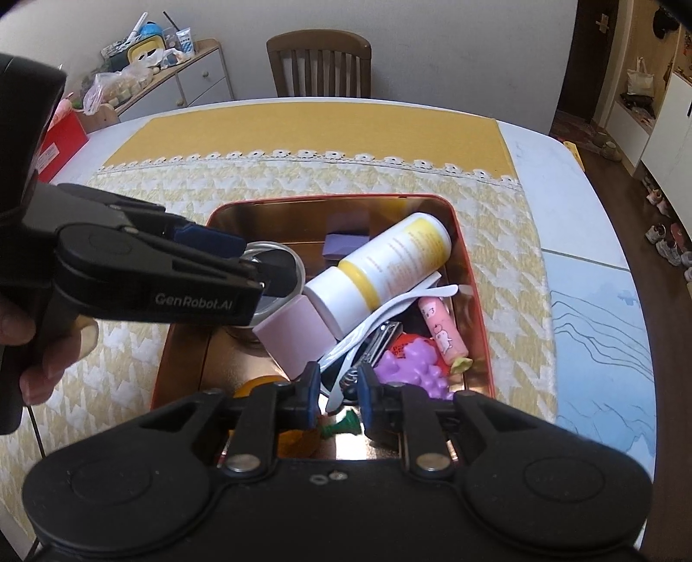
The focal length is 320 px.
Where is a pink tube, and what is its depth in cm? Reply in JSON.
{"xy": [443, 331], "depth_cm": 19.6}
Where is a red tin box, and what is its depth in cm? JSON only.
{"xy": [469, 277], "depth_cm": 18.4}
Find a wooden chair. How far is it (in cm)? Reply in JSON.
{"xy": [319, 65], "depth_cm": 92.1}
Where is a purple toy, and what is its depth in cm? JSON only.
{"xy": [418, 368], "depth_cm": 16.5}
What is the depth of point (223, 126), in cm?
44.7
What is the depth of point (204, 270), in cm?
11.9
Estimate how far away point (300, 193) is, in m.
0.330
